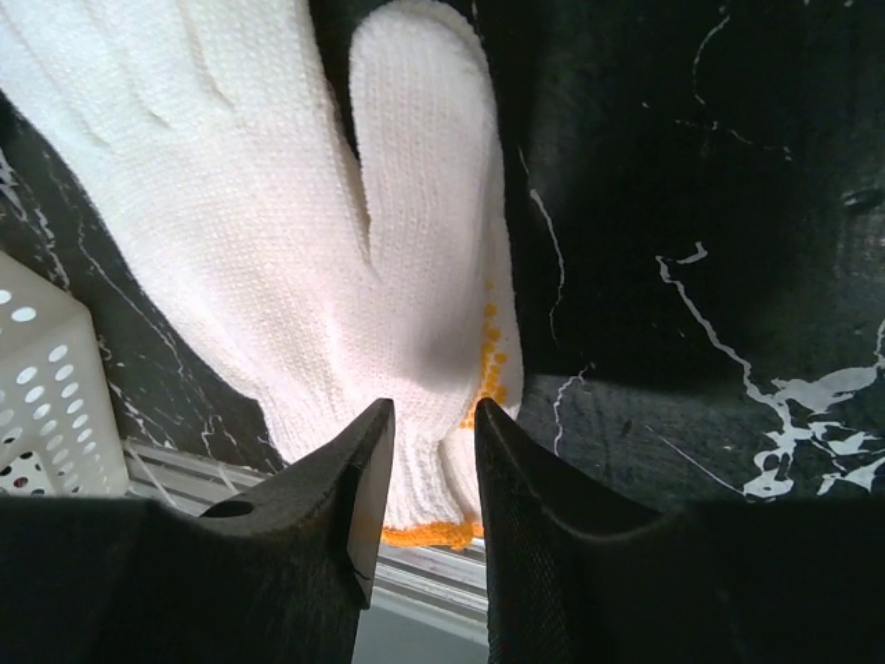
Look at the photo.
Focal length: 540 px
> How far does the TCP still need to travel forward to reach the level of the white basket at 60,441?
Approximately 5.9cm.
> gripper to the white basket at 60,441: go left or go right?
Left.
